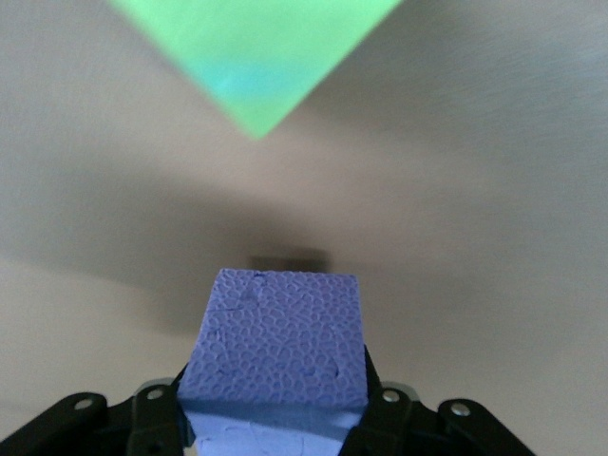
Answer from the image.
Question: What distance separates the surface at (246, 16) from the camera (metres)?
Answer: 0.074 m.

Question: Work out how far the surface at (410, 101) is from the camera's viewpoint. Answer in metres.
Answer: 0.134 m.

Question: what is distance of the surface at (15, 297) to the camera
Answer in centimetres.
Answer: 19.5 cm.

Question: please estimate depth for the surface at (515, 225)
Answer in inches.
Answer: 6.2 in.

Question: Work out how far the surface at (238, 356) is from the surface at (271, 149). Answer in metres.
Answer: 0.078 m.

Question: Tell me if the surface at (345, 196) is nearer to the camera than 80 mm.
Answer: No.

